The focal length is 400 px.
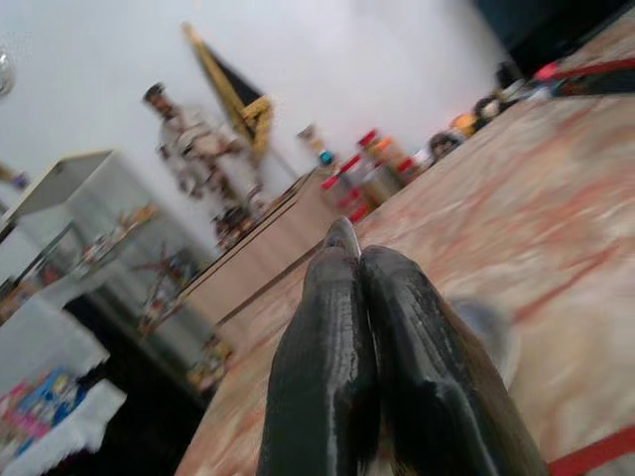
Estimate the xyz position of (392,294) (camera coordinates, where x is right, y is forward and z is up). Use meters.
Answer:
(0.013, 0.070, -0.011)

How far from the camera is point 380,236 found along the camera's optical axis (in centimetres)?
88.3

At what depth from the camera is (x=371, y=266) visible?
8.0 cm

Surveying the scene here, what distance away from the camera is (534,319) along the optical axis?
1.190 ft

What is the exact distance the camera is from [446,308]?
0.232 ft

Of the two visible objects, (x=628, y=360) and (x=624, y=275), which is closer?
(x=628, y=360)

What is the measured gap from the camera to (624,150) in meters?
0.484

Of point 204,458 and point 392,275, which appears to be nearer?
point 392,275

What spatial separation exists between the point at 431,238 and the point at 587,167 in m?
0.247

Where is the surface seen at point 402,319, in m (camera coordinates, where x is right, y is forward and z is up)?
(0.014, 0.066, -0.015)

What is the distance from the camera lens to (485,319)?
1.126 ft

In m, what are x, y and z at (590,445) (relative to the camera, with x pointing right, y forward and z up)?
(0.170, 0.245, -0.133)

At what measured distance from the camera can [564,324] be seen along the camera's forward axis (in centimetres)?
33.5

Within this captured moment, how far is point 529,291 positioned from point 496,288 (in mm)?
44

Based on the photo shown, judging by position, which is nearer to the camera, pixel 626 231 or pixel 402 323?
pixel 402 323

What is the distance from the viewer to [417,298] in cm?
6.8

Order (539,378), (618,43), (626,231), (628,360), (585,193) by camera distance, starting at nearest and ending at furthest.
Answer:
1. (628,360)
2. (539,378)
3. (626,231)
4. (585,193)
5. (618,43)

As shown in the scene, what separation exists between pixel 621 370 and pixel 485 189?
17.96 inches

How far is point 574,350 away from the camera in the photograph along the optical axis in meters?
0.306

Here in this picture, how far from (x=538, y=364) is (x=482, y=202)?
0.376 metres

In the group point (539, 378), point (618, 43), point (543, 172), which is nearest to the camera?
point (539, 378)

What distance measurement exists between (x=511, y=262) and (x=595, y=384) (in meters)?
0.202

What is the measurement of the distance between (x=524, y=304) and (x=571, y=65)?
2.711ft
